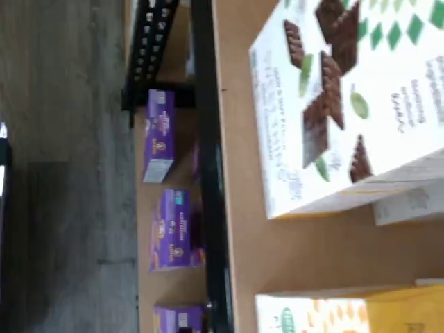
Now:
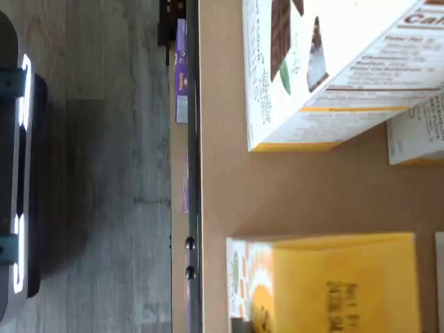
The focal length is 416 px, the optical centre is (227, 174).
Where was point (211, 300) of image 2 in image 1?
out of view
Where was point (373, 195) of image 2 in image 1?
[367, 252]
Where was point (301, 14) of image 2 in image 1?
[342, 129]
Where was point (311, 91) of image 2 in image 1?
[353, 182]
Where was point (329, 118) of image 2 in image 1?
[352, 197]
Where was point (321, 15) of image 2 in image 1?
[365, 134]
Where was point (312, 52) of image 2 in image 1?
[355, 157]
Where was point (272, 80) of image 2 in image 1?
[304, 168]
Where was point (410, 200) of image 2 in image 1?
[394, 255]
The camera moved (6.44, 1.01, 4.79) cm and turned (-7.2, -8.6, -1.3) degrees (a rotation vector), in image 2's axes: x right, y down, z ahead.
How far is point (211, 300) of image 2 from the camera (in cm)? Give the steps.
Same point in image 1: out of view, so can't triangulate
Depth ≈ 24.6 cm
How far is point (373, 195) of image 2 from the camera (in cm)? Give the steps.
Same point in image 1: (367, 252)
Lens distortion: small
With the camera's turn undone = (367, 252) rotated by (7.2, 8.6, 1.3) degrees = (436, 206)
Disparity in x = 436 - 373 = 63 px
Pixels from centre = 436 - 227 = 209 px
Depth = (focal length · move right - pixels from centre · move ahead) / disparity = (416 · 6.44 - 209 · 4.79) / 63 = (2679.04 - 1001.11) / 63 = 1677.93 / 63 = 26.6 cm
